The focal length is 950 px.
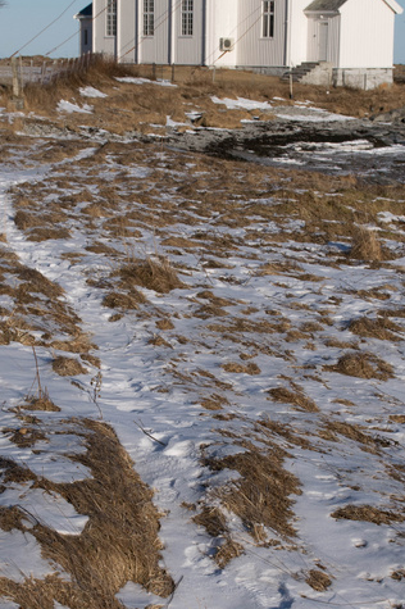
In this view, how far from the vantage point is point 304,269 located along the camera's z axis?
42.6 feet

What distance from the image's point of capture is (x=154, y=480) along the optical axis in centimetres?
589

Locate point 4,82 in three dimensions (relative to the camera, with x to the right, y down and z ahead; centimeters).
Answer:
(-751, -836, 3666)

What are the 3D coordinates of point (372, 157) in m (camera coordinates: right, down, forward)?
(4.71, -4.06, 26.76)

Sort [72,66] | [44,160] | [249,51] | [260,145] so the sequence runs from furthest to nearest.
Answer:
[249,51] > [72,66] > [260,145] > [44,160]

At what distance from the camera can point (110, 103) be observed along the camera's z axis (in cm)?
3335

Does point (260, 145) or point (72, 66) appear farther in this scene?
point (72, 66)

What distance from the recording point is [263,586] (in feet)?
15.6

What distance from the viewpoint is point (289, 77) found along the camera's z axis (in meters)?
43.9

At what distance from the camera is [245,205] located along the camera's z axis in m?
17.3

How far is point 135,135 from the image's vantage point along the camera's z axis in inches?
1096

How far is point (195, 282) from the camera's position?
11781 millimetres

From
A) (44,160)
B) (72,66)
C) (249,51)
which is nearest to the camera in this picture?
(44,160)

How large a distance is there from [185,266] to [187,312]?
7.32ft

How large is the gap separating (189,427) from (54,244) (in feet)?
22.2

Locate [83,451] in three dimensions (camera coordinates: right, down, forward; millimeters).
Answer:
(-728, 906, 5766)

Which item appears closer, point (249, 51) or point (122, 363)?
point (122, 363)

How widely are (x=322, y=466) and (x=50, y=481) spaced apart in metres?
1.99

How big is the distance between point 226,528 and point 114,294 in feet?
17.8

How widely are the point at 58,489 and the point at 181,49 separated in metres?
43.5

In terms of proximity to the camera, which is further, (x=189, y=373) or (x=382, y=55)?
(x=382, y=55)

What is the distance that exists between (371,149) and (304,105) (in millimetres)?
10191

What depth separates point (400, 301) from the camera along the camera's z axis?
11.7 metres
